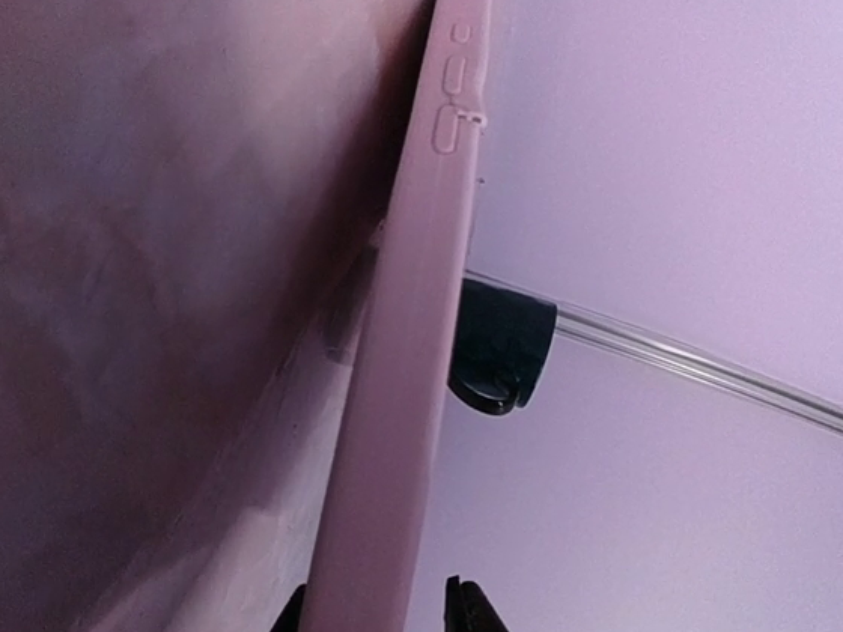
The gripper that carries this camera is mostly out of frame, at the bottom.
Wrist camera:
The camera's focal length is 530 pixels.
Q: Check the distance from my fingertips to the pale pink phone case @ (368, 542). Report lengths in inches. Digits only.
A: 1.6
